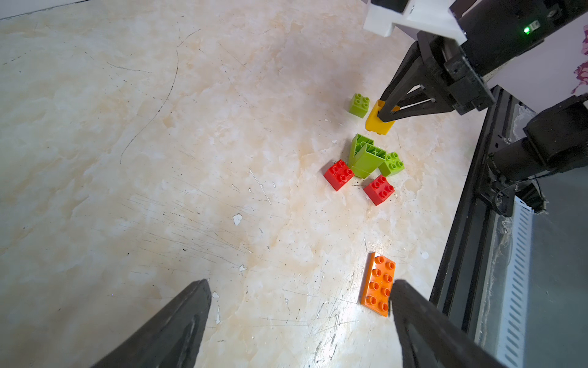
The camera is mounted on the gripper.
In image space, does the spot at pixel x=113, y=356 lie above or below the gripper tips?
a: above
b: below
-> b
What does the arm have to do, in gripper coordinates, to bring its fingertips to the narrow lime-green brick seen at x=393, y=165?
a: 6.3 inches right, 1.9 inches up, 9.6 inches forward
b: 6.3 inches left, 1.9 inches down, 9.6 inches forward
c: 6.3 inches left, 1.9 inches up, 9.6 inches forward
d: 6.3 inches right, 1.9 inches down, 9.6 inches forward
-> d
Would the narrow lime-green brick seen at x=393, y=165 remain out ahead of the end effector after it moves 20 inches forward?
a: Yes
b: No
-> b
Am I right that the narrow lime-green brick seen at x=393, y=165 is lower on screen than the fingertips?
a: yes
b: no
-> b
